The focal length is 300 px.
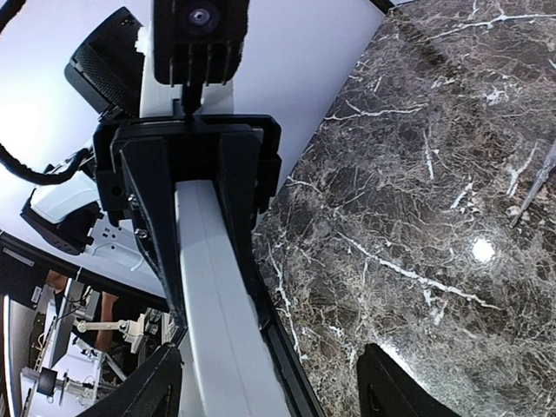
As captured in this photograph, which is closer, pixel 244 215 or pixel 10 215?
pixel 244 215

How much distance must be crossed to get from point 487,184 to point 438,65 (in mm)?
241

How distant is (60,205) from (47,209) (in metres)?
0.03

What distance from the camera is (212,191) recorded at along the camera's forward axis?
0.436 feet

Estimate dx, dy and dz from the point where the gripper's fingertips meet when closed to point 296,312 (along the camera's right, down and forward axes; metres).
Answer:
(0.044, 0.116, 0.371)

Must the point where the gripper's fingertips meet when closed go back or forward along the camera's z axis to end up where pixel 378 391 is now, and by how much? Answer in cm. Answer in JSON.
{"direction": "back", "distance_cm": 1.8}

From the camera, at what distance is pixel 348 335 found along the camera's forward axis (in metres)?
0.35

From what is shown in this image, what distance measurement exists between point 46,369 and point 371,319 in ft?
12.02

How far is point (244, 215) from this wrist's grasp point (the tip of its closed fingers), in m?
0.06

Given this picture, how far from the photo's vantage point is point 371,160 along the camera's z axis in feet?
1.51

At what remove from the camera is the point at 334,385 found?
13.19 inches

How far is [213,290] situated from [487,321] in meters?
0.27

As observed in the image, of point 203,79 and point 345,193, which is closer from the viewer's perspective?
point 203,79

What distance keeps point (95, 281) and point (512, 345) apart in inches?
33.64

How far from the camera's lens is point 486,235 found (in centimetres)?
25.0

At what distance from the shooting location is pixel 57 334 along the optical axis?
726 mm

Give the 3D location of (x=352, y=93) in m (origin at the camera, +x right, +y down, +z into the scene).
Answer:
(0.177, -0.248, 0.589)

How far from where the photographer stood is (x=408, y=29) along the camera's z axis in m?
0.49

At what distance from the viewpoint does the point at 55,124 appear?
53.1 centimetres

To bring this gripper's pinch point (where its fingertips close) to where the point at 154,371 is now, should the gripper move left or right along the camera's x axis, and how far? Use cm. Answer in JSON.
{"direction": "left", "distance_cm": 3.3}

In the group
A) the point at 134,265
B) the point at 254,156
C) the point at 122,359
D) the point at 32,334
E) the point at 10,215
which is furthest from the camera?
the point at 32,334

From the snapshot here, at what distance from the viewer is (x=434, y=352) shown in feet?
0.81

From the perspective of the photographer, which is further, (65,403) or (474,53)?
(65,403)

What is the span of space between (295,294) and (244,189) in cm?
40.0

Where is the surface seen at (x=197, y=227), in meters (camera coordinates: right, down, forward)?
(-0.027, 0.007, 0.111)

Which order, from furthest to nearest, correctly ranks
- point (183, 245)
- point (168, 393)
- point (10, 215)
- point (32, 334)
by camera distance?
point (32, 334) > point (10, 215) > point (183, 245) > point (168, 393)

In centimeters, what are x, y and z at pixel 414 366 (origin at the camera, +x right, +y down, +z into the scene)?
(15.3, 16.6, 25.9)
